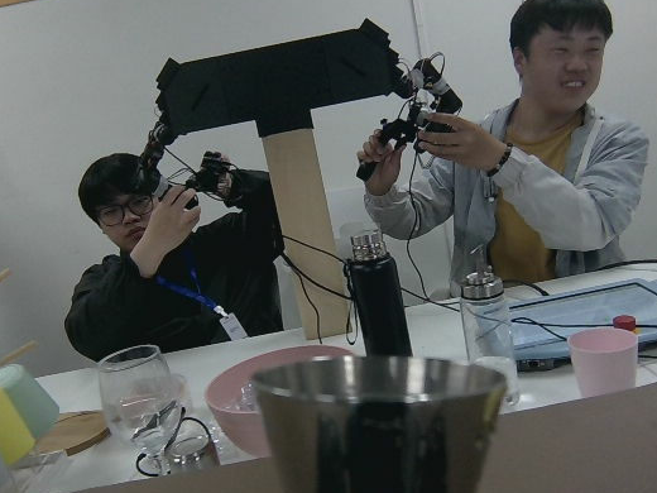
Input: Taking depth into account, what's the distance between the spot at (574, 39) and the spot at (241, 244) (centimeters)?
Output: 86.3 centimeters
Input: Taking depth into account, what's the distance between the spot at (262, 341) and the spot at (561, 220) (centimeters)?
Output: 63.0 centimeters
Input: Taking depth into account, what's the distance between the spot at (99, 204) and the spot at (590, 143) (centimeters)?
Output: 114.5 centimeters
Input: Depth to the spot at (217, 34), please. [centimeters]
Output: 227.0 centimeters
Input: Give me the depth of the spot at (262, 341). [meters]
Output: 1.170 meters
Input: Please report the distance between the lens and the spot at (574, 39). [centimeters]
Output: 119.3 centimeters
